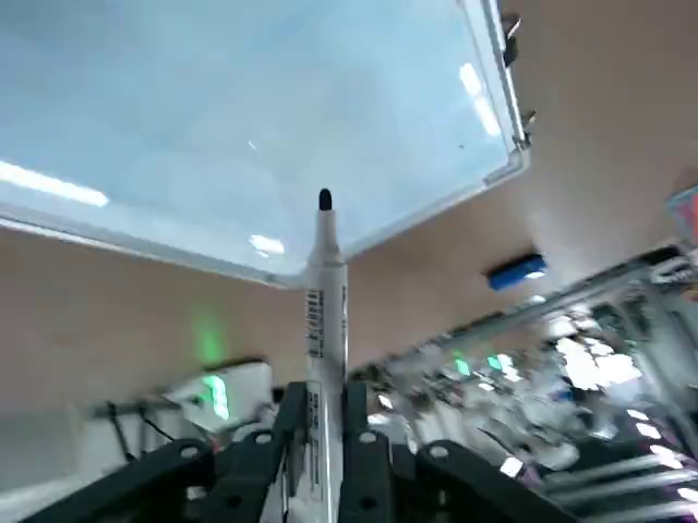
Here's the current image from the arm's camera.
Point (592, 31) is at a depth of 0.269 m.
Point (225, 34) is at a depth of 0.182 m.
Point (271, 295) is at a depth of 0.560 m.
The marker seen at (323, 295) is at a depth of 0.138 m.
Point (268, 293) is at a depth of 0.549 m.
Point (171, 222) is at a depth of 0.313 m.
